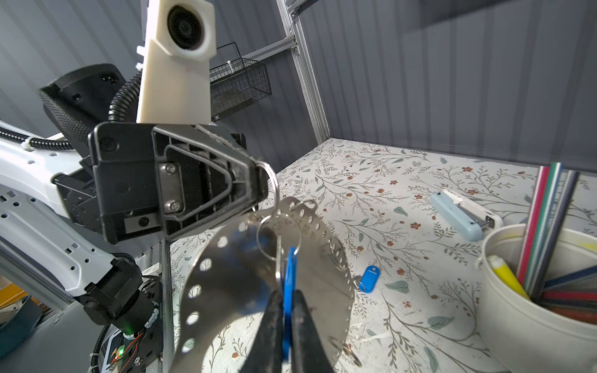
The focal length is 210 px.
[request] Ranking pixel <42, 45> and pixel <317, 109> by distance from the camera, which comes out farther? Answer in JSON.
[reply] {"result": "pixel <317, 109>"}
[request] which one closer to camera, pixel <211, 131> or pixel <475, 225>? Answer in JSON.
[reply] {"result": "pixel <211, 131>"}
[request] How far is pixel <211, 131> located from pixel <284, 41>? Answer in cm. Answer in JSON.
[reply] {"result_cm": 76.5}
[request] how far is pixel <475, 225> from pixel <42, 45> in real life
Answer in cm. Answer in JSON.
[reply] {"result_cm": 94.6}
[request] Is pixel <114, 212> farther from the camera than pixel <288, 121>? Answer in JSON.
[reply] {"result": false}
